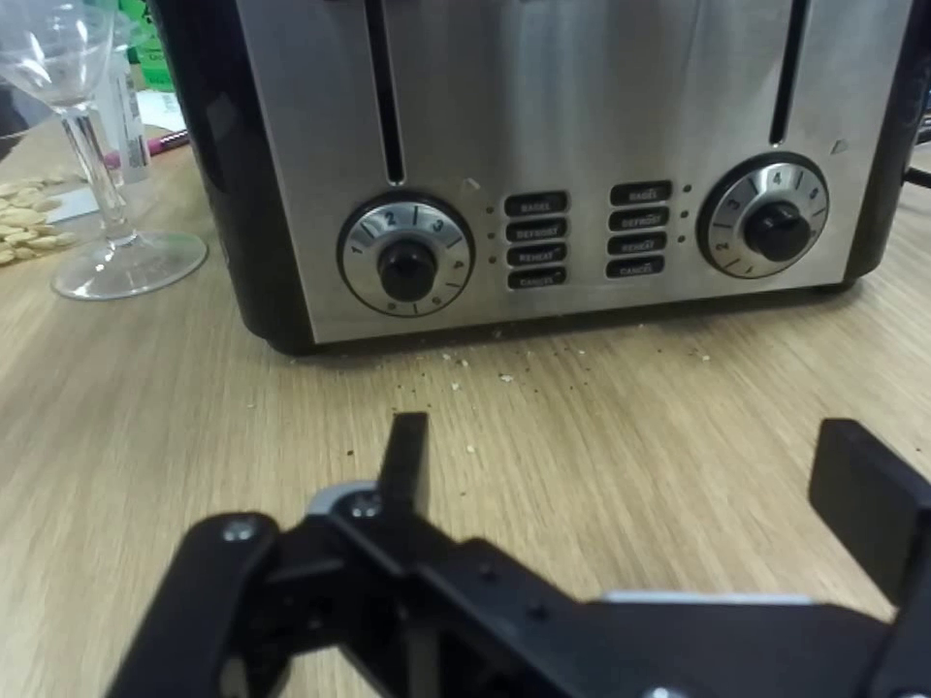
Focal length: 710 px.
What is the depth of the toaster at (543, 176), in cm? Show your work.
Physical span ≈ 26.9 cm
Edge pixels: (203, 176), (902, 176)
Apparent span = 902 − 203 = 699 px
Distance = focal length × physical span / apparent span = 710 × 26.9 / 699 = 27.3 cm
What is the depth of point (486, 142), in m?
0.251
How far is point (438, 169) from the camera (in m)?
0.254
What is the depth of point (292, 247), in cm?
26.7
